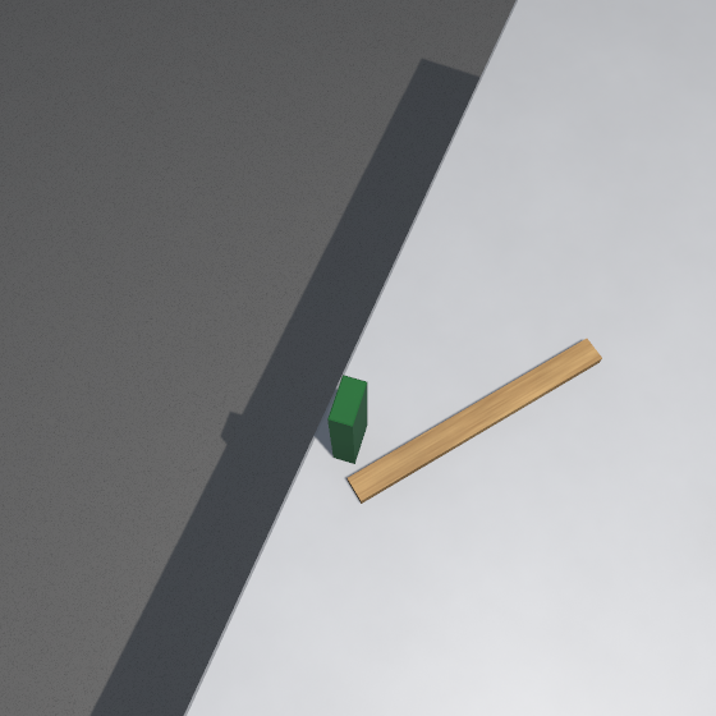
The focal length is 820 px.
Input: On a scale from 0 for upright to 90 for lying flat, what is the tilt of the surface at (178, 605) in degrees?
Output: 90
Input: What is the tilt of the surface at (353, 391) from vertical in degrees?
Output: 90
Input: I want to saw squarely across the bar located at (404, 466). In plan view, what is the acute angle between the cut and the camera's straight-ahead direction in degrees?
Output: 31
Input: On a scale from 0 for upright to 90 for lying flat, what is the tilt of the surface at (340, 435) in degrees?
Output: 0
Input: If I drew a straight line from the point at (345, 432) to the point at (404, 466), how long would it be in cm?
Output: 7
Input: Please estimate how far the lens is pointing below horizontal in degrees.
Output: 67
